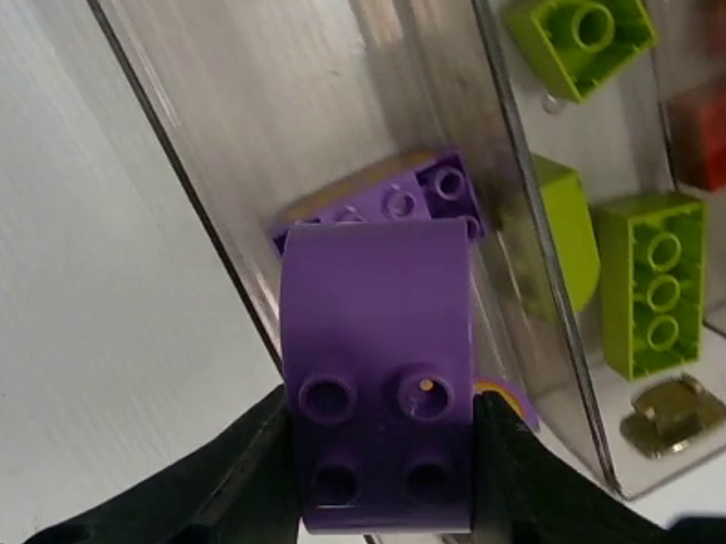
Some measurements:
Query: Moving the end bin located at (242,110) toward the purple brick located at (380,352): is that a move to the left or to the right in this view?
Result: right
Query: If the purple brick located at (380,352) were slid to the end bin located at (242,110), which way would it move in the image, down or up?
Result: up
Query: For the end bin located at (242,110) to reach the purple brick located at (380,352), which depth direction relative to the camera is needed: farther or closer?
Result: closer
